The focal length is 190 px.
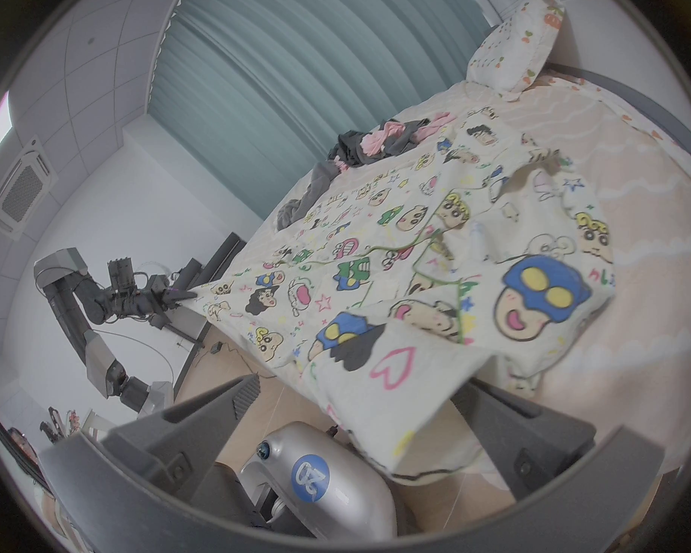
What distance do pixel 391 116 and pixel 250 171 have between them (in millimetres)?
1729

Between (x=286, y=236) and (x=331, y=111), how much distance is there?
1.416 metres

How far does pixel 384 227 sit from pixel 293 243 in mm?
303

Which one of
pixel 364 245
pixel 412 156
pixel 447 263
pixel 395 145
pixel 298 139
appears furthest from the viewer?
pixel 298 139

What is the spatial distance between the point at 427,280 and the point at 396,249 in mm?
69

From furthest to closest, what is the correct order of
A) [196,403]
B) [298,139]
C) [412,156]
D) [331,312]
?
[298,139] > [412,156] > [331,312] > [196,403]

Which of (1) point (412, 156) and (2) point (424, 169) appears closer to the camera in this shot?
(2) point (424, 169)

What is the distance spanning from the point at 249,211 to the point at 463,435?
3138 mm

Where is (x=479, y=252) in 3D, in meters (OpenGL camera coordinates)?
(0.105, 0.019, -0.134)

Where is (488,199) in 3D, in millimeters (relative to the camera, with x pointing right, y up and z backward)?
(147, 80, -166)

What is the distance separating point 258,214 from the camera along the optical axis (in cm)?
271.7

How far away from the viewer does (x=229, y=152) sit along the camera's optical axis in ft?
6.115

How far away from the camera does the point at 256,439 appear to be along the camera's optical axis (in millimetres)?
708

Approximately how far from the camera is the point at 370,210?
34.2 centimetres

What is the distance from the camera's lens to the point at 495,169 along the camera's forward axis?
0.168 meters

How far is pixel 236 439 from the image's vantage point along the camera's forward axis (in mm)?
780

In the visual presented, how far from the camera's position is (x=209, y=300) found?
0.328 m

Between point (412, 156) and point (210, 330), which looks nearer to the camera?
point (412, 156)

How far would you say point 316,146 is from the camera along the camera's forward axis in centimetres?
161.9

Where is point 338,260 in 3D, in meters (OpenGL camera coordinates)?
(-0.011, 0.024, -0.296)

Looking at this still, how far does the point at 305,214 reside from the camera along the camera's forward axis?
2.146 ft

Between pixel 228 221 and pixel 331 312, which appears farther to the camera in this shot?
pixel 228 221

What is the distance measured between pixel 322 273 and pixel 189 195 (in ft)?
9.584
